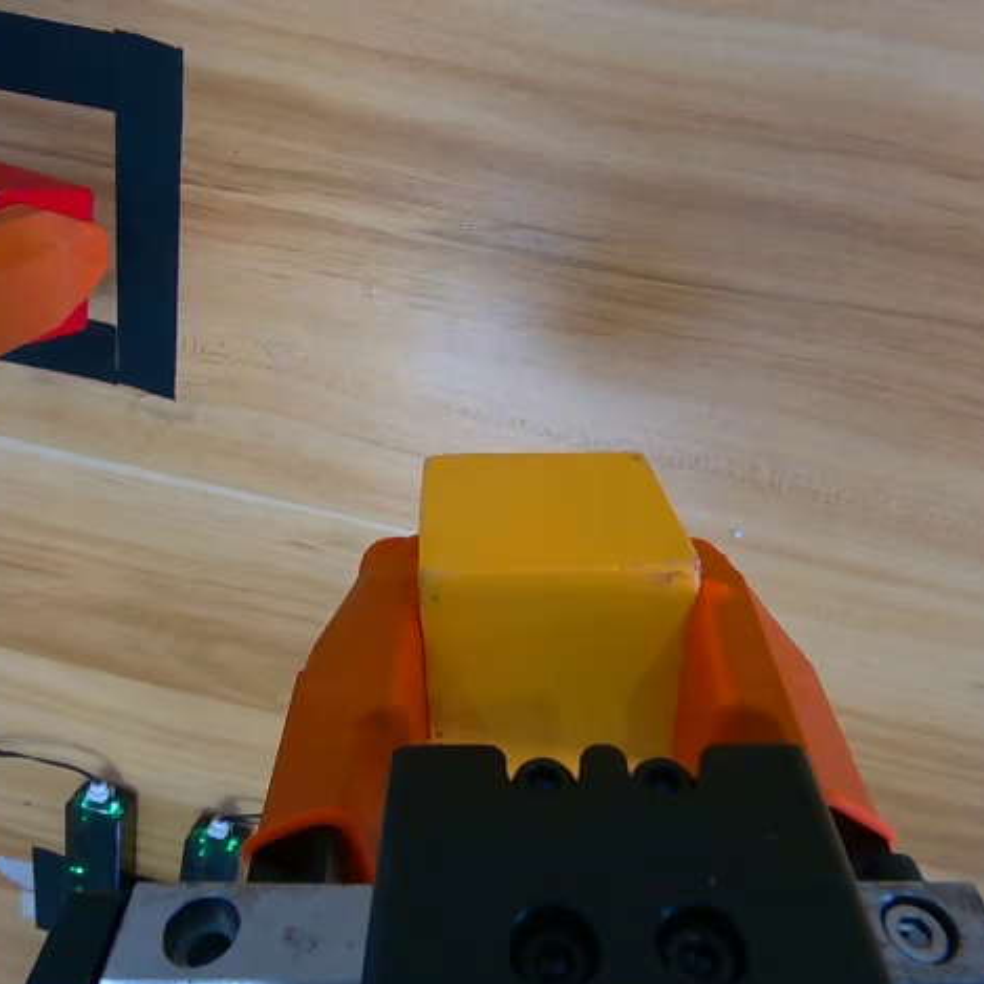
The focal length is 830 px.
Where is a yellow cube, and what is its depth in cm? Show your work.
Position in the image: (559, 557)
Edge pixels: (420, 611), (689, 611)
Span in the image = 689 − 420 = 269 px
Physical span ≈ 3.9 cm
Depth = focal length × physical span ÷ span in the image = 830 × 3.9 ÷ 269 = 12.0 cm
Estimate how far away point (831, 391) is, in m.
0.239
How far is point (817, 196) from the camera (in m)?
0.218
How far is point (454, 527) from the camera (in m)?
0.126
